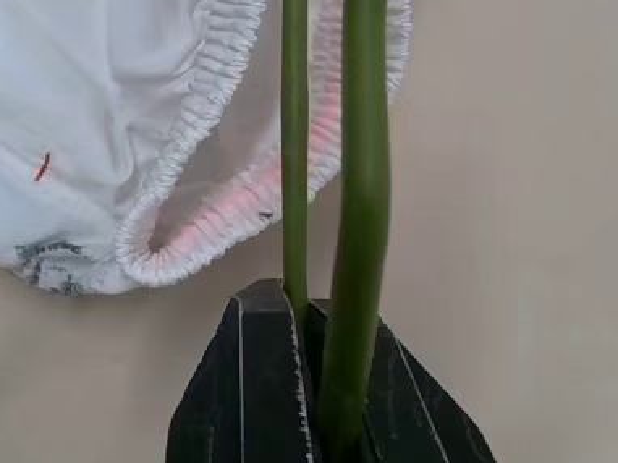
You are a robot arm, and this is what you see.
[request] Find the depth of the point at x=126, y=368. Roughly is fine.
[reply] It's roughly 16 cm from the lens.
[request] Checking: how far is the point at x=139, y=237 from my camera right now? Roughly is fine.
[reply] Depth: 14 cm.
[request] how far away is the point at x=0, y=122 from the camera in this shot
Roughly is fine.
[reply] 16 cm or so.
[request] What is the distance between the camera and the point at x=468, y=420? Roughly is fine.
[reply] It's about 7 cm away.
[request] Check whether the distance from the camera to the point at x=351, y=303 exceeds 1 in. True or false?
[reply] True.
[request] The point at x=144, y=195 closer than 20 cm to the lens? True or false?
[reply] True.
